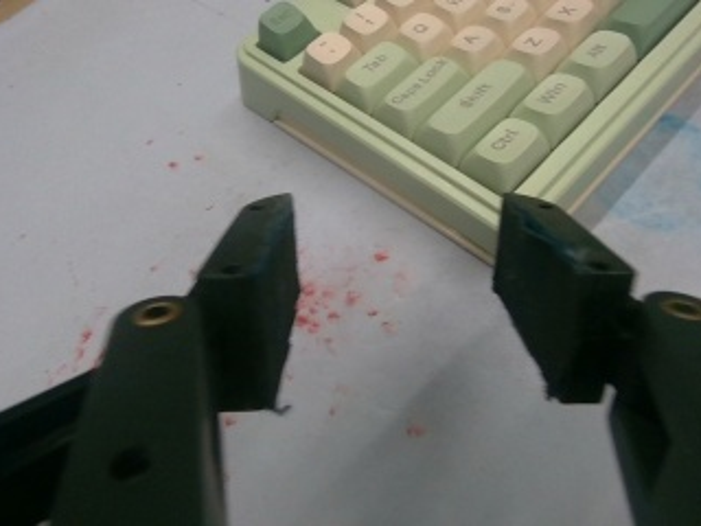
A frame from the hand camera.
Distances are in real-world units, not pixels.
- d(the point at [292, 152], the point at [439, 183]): 8 centimetres
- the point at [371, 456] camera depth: 13 centimetres
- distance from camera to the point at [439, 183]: 14 centimetres
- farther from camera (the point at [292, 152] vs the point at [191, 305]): the point at [292, 152]
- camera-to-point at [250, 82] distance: 20 centimetres
